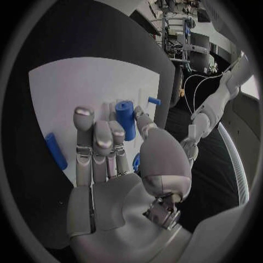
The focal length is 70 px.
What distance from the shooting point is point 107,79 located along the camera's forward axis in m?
0.116

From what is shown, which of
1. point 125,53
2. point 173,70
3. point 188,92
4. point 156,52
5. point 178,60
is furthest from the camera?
point 188,92

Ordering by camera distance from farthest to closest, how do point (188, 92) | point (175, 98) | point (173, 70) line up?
point (188, 92) > point (175, 98) > point (173, 70)

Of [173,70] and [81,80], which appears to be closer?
[81,80]

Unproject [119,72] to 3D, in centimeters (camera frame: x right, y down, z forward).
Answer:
(-2.0, -9.4, 13.1)

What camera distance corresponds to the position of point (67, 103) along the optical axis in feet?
0.262

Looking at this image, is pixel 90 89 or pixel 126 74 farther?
pixel 126 74

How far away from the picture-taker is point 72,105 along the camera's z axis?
3.44 inches

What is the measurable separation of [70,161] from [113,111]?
11.7cm

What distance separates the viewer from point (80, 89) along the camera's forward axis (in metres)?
0.089

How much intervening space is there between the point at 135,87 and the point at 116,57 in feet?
0.250

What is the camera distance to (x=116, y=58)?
11.8 cm

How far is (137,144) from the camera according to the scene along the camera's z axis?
0.949 ft

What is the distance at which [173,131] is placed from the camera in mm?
1426

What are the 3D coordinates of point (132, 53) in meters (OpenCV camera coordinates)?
(0.006, -0.149, 0.139)

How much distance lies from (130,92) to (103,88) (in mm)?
72

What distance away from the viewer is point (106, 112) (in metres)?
0.138

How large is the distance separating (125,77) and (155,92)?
0.612 ft

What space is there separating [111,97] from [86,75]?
0.195ft

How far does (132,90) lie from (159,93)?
0.225 meters

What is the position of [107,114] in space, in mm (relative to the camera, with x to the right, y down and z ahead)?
(-45, -27, 141)

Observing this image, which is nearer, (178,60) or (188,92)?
(178,60)

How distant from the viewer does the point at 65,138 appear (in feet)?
0.299
